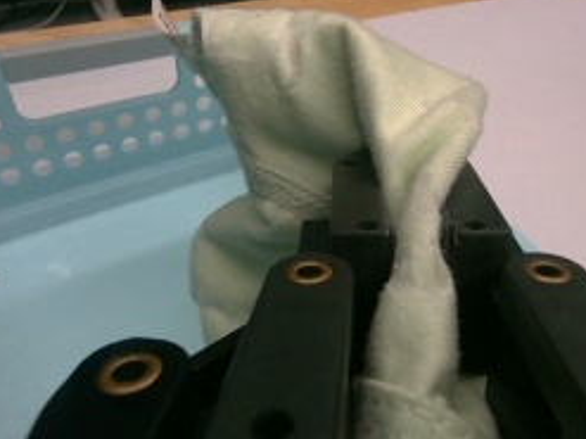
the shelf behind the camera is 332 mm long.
does the point at column 117, row 285 sit further than 60 cm away from the lens
=> nope
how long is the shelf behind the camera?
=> the shelf behind the camera is 332 mm long.
What's the distance from my viewpoint to the point at column 297, row 240? Answer in a sentence.
=> From the viewpoint of this photo, the point at column 297, row 240 is 12 cm away.
I need to know which is nearer the camera, the point at column 60, row 238 or the point at column 416, row 110. Answer in a sentence.
=> The nearer to the camera, of the point at column 60, row 238 and the point at column 416, row 110, is the point at column 416, row 110.
The point at column 323, row 193 or the point at column 347, row 1, which one's closer? Answer in a sentence.
=> Of the point at column 347, row 1 and the point at column 323, row 193, the camera is closer to the point at column 323, row 193.
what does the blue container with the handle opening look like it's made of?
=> plastic
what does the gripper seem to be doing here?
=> holding a piece of fabric
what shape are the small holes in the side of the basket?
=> round
